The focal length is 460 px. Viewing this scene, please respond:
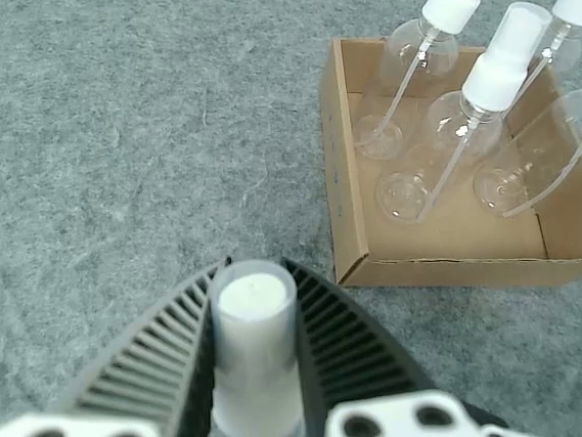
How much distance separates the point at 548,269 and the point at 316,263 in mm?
146

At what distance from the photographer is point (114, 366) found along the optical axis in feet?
0.29

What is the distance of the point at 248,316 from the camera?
0.11m

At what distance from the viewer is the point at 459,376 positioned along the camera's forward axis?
0.30 m

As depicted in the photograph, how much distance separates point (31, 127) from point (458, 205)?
329mm

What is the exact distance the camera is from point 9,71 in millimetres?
370

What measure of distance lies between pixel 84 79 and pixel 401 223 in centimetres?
27.8

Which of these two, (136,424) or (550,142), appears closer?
(136,424)

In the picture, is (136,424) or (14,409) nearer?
(136,424)

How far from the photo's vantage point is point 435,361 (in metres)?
0.30

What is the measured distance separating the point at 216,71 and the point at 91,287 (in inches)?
8.05

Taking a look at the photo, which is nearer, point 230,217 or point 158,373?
point 158,373

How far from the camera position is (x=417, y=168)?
318mm

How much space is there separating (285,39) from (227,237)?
0.20 metres

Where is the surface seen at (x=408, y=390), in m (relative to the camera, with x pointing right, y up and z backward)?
(0.021, -0.030, -0.083)

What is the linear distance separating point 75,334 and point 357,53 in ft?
0.93

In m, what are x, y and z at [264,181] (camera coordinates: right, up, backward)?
(-0.020, 0.028, -0.349)

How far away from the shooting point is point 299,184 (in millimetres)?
351

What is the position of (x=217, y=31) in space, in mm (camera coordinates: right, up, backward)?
(-66, 169, -415)

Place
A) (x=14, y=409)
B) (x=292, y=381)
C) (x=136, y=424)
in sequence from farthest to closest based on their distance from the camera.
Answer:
1. (x=14, y=409)
2. (x=292, y=381)
3. (x=136, y=424)

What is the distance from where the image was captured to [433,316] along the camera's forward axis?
1.018 ft

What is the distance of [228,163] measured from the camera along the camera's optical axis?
13.95 inches

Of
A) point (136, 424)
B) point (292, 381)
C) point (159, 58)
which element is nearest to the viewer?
point (136, 424)
